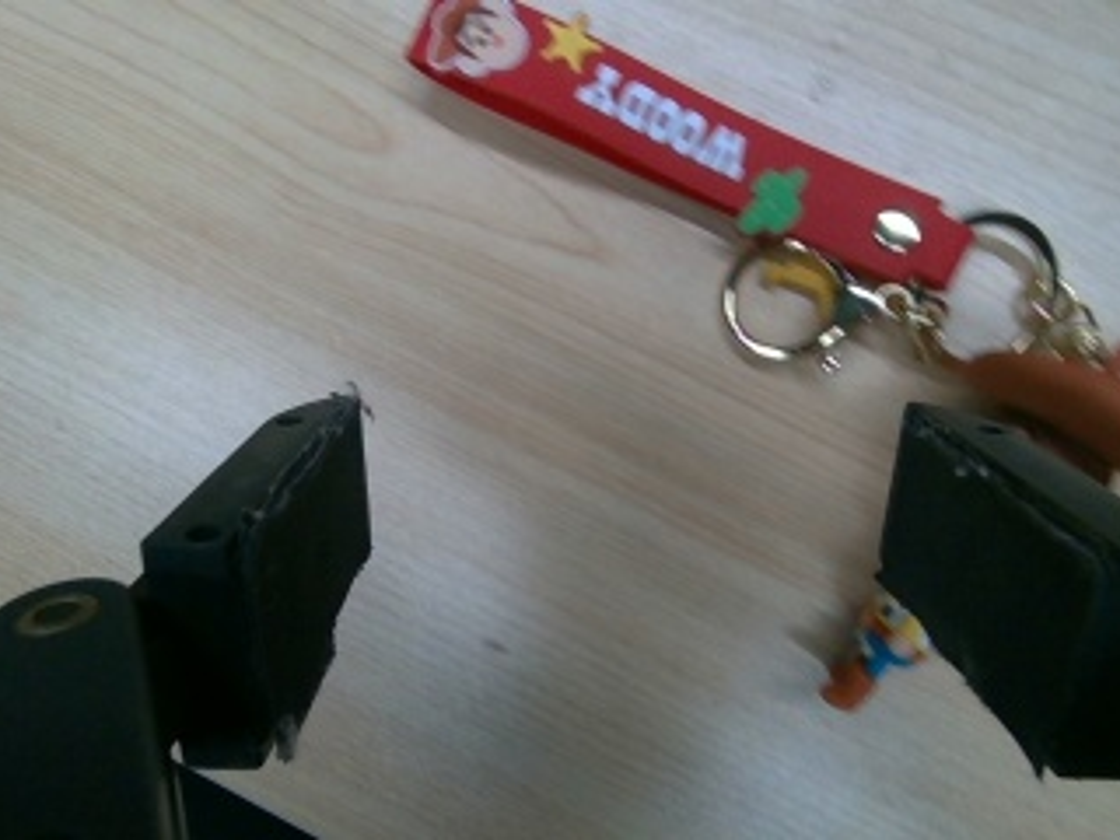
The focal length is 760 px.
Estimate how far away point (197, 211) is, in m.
0.16
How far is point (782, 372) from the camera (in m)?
0.15
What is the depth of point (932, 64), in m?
0.14
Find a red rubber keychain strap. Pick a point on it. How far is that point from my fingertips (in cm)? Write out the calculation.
Where the fingertips would meet: pixel (622, 464), depth ~ 11.2 cm
Red rubber keychain strap: pixel (523, 61), depth ~ 13.6 cm
Ahead = object depth - fingertip depth = 13.6 - 11.2 = 2.4 cm
Right of the fingertips ~ -1.6 cm
Down from the fingertips ~ -7.1 cm
Distance = sqrt(ahead**2 + right**2 + down**2) = sqrt(2.4**2 + (-1.6)**2 + (-7.1)**2) = 7.7 cm
